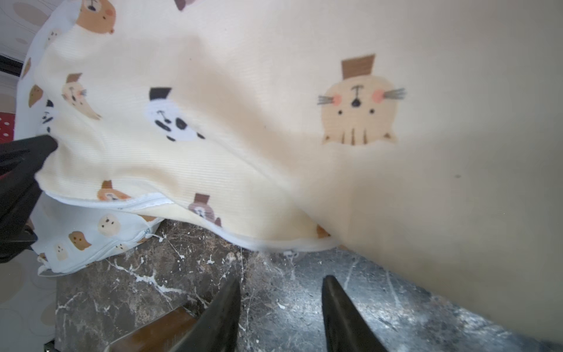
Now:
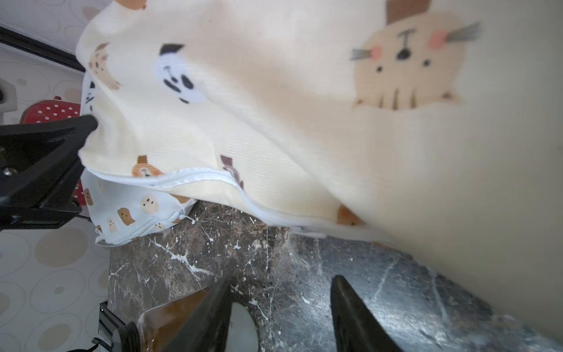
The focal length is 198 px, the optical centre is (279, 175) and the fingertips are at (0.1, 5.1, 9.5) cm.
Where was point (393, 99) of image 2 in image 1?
[351, 137]
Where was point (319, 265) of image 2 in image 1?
[292, 271]
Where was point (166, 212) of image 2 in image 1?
[129, 232]
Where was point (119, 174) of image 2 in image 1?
[83, 198]
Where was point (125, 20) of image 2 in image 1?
[91, 44]
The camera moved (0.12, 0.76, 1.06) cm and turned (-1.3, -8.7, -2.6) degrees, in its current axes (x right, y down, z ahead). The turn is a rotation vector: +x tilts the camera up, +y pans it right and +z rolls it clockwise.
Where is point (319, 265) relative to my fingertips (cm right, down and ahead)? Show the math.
Match in image 1: (292, 271)
Lens distortion: small
With the camera's turn undone = (292, 271) rotated by (1.3, 8.7, 2.6) degrees = (318, 269)
Disparity in y = 269 - 265 = 4 px, too small to triangulate
Depth by eye ≈ 18.2 cm
Right of the camera ≈ 3.7 cm
Down from the camera ≈ 7.8 cm
From the fingertips = (right, down, depth) - fingertips = (3.7, 7.8, 18.2) - (0.1, 5.1, 9.5) = (3.6, 2.7, 8.7) cm
Would closing now pinch that exact spot? no
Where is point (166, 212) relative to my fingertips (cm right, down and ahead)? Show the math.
Match in image 1: (129, 232)
Lens distortion: small
With the camera's turn undone = (129, 232) rotated by (1.3, 8.7, 2.6) degrees = (170, 217)
Disparity in y = 217 - 212 = 5 px, too small to triangulate
Depth by eye ≈ 29.9 cm
Right of the camera ≈ -17.1 cm
Down from the camera ≈ 5.2 cm
From the fingertips = (right, down, depth) - fingertips = (-17.1, 5.2, 29.9) - (0.1, 5.1, 9.5) = (-17.2, 0.1, 20.4) cm
Would closing now pinch that exact spot? no
